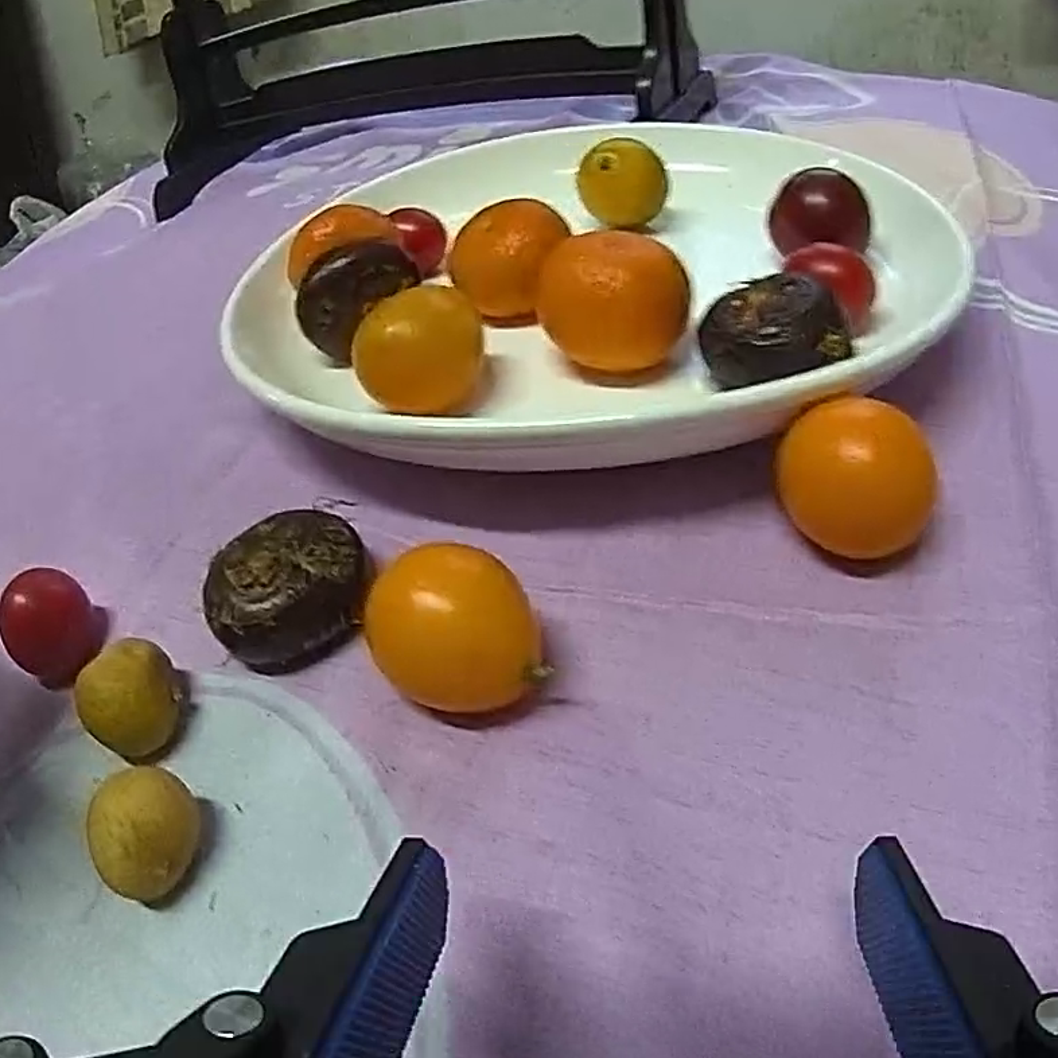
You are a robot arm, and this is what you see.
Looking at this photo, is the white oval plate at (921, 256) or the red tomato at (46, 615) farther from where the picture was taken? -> the white oval plate
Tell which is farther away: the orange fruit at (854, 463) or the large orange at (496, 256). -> the large orange
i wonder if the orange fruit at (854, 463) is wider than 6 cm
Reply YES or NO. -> NO
